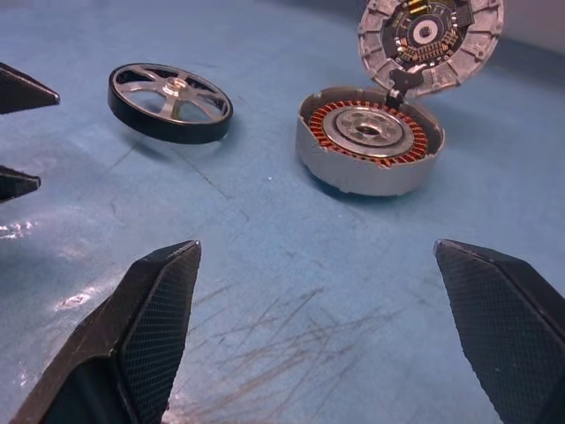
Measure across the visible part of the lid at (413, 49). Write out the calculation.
Actual span ≈ 9.8 cm
Endpoints: (359, 49), (493, 49)
Span in pixels = 493 - 359 = 134 px
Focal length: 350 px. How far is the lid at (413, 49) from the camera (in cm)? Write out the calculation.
Distance from the camera = focal length × actual span / span in pixels = 350 × 9.8 / 134 = 25.6 cm
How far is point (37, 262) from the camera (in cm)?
20.4
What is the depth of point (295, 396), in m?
0.165
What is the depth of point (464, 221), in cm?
24.0
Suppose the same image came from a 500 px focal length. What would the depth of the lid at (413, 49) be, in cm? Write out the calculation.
Distance from the camera = focal length × actual span / span in pixels = 500 × 9.8 / 134 = 36.6 cm
